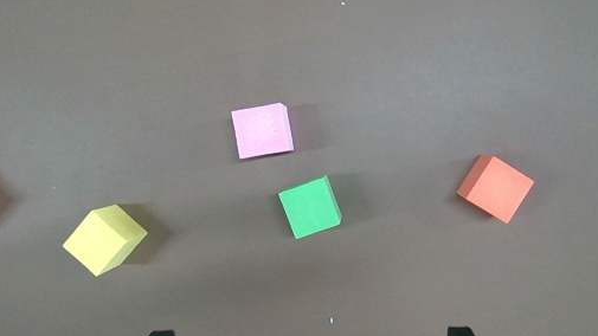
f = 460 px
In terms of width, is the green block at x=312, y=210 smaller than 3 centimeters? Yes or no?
No

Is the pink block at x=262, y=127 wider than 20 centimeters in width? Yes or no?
No

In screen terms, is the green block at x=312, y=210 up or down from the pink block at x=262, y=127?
down

